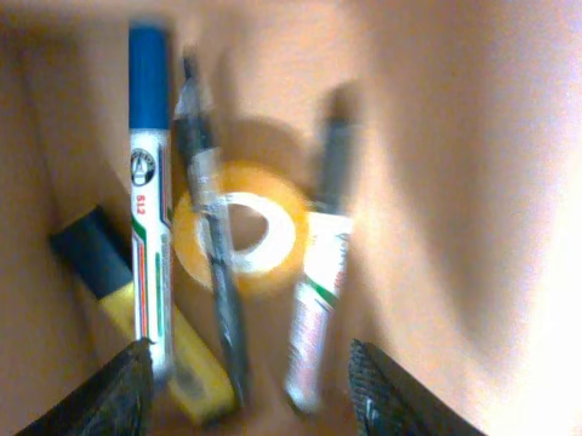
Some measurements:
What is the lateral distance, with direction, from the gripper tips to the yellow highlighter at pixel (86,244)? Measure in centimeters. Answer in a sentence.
The lateral offset of the yellow highlighter at pixel (86,244) from the gripper fingertips is 6.7 cm to the left.

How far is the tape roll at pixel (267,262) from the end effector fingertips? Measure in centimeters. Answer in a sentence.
The tape roll at pixel (267,262) is located 7.6 cm from the end effector's fingertips.

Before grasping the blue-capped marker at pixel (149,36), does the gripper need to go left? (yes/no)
yes

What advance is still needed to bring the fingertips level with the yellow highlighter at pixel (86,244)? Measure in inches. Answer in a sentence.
The fingertips would come level with the yellow highlighter at pixel (86,244) after a forward move of 2.5 in.

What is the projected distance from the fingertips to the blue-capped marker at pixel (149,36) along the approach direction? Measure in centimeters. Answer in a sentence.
The approach-axis offset between the TCP and the blue-capped marker at pixel (149,36) is 8.6 cm.

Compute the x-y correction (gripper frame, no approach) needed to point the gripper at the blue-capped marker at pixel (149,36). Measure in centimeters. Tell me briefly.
Move 3.9 cm to the left and 7.1 cm up.

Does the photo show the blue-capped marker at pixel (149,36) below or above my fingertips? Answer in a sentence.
In the photo, the blue-capped marker at pixel (149,36) is above the fingertips.

